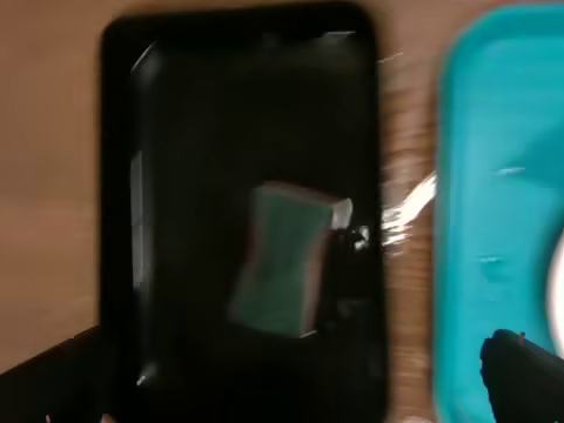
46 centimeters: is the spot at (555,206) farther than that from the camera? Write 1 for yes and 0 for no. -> 0
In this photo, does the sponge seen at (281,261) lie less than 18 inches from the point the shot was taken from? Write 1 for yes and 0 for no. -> 1
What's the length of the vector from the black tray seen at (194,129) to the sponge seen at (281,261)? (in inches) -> 4.6 inches
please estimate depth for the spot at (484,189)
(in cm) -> 25.2 centimeters
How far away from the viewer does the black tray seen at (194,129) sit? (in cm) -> 28.3 centimeters
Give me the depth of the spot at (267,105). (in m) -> 0.275 meters
